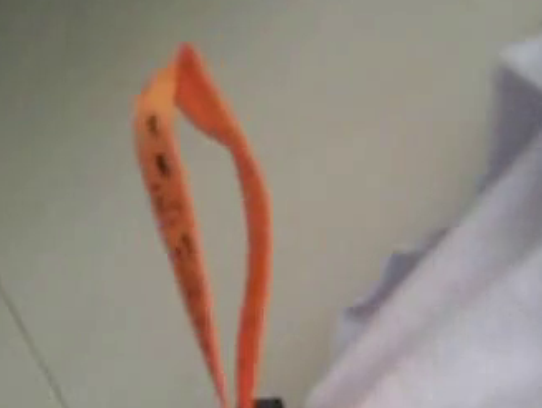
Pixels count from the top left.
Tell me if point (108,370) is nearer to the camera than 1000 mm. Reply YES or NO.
YES

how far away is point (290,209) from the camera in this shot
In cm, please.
40.8

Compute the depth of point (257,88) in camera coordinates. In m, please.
0.420

